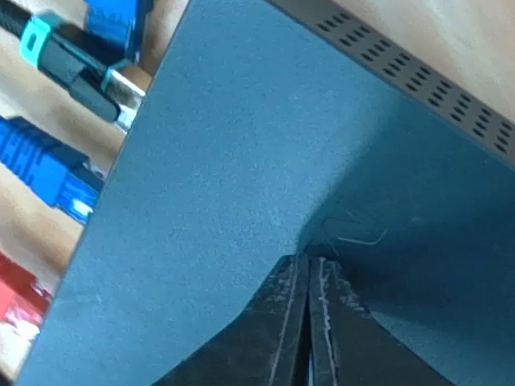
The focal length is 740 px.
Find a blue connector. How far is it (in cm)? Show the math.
Location: (46, 162)
Edges: (33, 191), (61, 142)
Size in pixels = sqrt((61 - 33)^2 + (191 - 142)^2) = 56 px
True size ≈ 1.4 cm
Distance from the camera = focal length * true size / size in pixels = 740 * 1.4 / 56 = 18.5 cm
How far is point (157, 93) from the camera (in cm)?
14.6
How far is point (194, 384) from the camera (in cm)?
8.3
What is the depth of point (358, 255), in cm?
14.5
